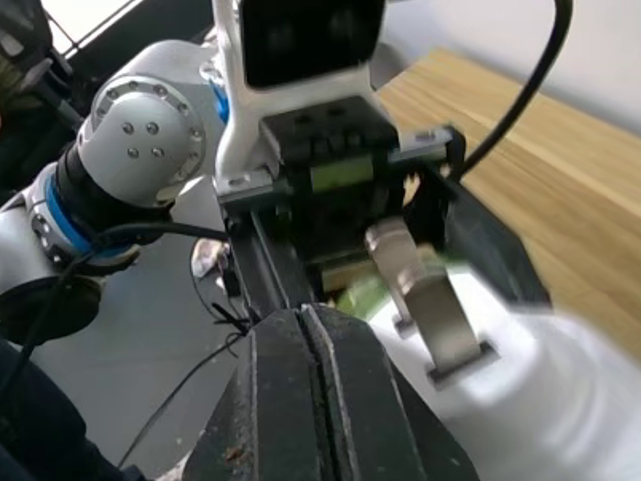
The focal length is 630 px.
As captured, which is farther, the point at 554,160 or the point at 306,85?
the point at 554,160

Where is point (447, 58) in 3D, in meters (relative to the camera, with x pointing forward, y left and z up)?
(0.716, -0.139, 0.203)

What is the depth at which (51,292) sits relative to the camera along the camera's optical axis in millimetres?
327

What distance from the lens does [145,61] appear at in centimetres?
27.2

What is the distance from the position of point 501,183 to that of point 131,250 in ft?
1.052

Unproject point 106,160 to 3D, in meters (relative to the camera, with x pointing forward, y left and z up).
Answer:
(0.286, 0.102, 0.038)

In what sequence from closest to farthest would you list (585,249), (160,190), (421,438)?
(421,438) → (160,190) → (585,249)

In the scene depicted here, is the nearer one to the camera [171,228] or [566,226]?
[171,228]

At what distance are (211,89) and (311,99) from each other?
0.091 m

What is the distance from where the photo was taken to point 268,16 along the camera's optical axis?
16.2 cm

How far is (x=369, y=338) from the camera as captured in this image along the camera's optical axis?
3.25 inches

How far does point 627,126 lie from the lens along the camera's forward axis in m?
0.592

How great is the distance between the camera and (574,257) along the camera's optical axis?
17.50 inches

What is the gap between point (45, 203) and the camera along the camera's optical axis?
1.038ft

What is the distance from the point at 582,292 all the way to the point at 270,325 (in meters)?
0.381

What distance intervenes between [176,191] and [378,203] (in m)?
0.146

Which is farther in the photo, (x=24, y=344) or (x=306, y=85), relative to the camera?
(x=24, y=344)

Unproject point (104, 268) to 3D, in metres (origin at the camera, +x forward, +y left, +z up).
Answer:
(0.341, 0.123, -0.016)

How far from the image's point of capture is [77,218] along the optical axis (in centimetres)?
31.2

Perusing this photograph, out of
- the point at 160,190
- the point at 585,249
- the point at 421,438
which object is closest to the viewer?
the point at 421,438

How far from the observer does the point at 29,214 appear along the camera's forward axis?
0.328 metres

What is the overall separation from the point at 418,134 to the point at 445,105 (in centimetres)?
48.0

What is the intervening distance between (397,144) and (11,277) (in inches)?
9.31
